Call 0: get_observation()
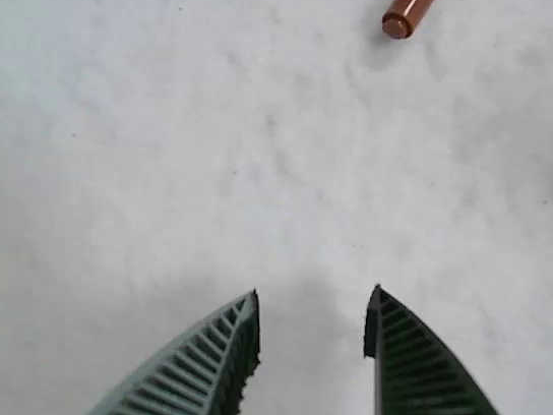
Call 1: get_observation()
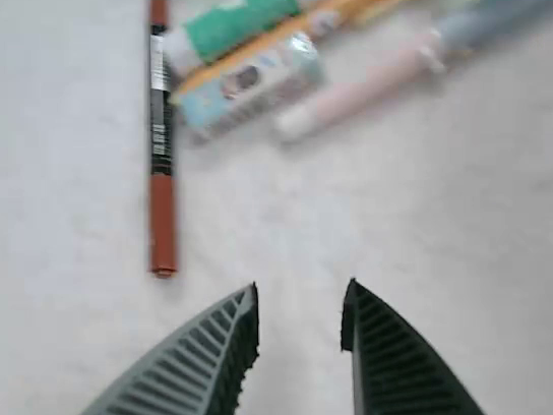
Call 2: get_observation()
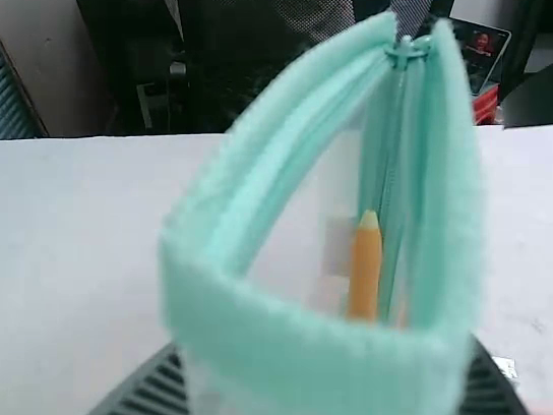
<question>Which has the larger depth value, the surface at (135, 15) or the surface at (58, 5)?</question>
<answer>surface at (135, 15)</answer>
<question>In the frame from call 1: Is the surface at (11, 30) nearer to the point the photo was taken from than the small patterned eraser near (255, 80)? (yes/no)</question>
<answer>no</answer>
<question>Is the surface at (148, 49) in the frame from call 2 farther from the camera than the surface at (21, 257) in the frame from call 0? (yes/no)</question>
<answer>yes</answer>
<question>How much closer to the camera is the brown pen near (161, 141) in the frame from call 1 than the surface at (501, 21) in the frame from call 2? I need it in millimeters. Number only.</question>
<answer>1280</answer>
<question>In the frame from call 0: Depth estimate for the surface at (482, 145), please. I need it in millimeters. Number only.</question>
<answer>152</answer>
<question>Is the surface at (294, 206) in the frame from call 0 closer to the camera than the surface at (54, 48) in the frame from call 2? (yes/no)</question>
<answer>yes</answer>
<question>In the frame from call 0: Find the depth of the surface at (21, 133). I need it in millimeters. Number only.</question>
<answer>165</answer>
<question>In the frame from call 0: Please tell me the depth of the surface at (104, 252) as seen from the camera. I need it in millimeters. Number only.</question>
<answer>153</answer>
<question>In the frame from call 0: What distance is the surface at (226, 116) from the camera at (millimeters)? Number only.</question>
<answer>161</answer>
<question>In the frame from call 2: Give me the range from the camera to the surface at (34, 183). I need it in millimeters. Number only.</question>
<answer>418</answer>
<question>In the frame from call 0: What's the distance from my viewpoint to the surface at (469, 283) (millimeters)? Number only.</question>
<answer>141</answer>
